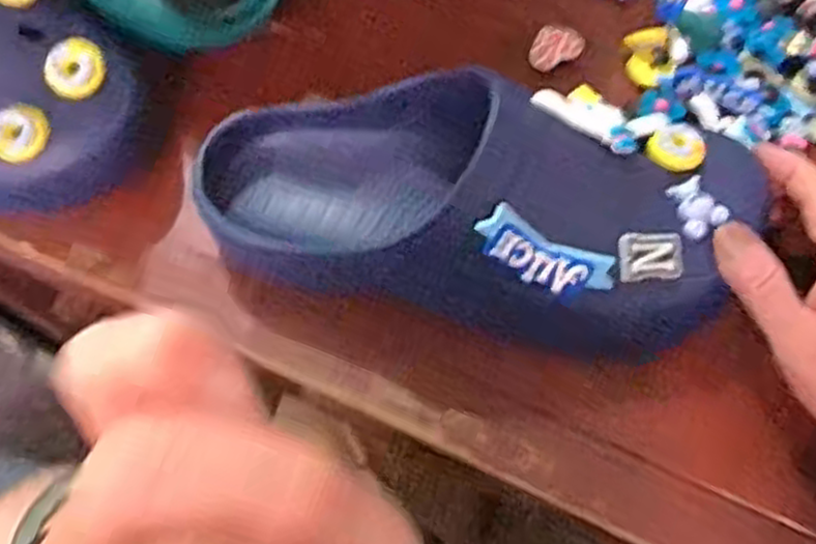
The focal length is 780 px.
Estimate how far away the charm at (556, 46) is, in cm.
44.0
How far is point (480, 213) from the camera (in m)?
0.312
